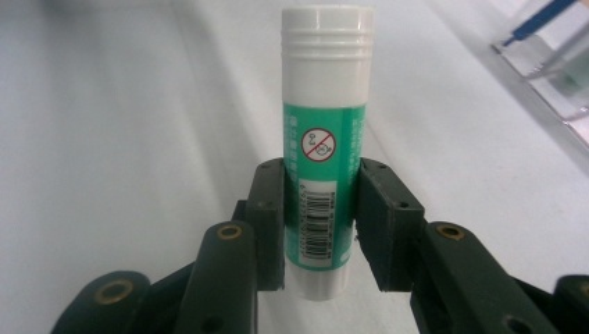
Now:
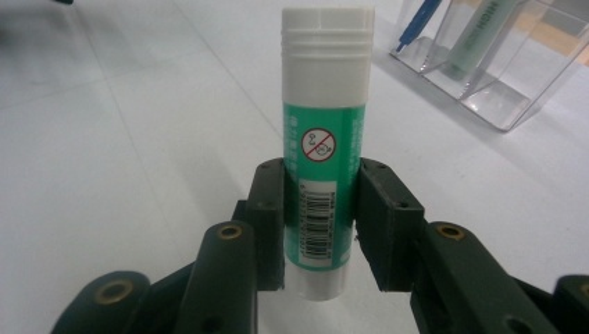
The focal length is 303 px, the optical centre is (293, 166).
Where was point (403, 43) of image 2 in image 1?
[515, 38]
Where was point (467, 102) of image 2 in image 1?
[574, 125]
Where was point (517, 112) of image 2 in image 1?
out of view
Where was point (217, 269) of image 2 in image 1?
on the gripper
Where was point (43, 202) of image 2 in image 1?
[92, 137]
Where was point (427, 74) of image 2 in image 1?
[532, 80]
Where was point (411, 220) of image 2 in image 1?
on the gripper
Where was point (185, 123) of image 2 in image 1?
[257, 77]
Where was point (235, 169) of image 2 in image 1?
hidden
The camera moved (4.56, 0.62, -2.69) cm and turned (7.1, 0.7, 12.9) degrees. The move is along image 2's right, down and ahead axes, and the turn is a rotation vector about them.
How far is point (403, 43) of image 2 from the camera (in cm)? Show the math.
In image 1: (515, 38)
Lens distortion: small
With the camera's turn undone = (515, 38) rotated by (-7.1, -0.7, -12.9) degrees = (470, 38)
Parallax in x = 470 - 403 = 67 px
Pixels from centre = 470 - 293 = 177 px
Depth = (focal length × move right - pixels from centre × move ahead) / parallax = (303 × 4.56 - 177 × (-2.69)) / 67 = (1381.68 - (-476.13)) / 67 = 1857.81 / 67 = 27.7 cm
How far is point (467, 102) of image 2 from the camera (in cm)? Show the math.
In image 1: (574, 125)
Lens distortion: small
With the camera's turn undone = (574, 125) rotated by (-7.1, -0.7, -12.9) degrees = (550, 104)
Parallax in x = 550 - 467 = 83 px
Pixels from centre = 550 - 293 = 257 px
Depth = (focal length × move right - pixels from centre × move ahead) / parallax = (303 × 4.56 - 257 × (-2.69)) / 83 = (1381.68 - (-691.33)) / 83 = 2073.01 / 83 = 25.0 cm
